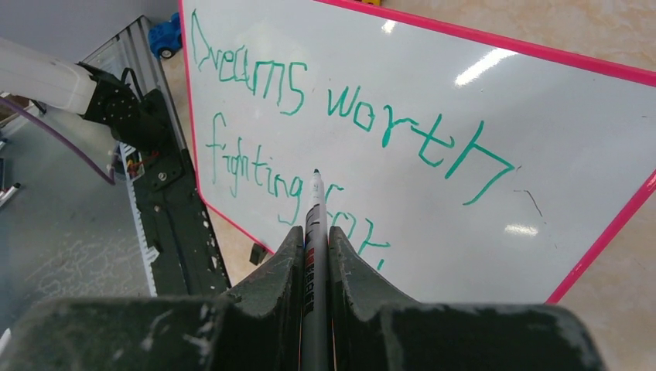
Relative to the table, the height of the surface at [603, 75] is 23.0 cm.
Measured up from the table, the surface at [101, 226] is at 0.0 cm.
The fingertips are 27.4 cm off the table.
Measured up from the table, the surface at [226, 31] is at 19.2 cm.
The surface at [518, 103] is 21.2 cm above the table.
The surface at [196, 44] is 17.5 cm above the table.
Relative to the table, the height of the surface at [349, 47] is 20.8 cm.
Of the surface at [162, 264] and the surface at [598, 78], the surface at [598, 78] is higher.
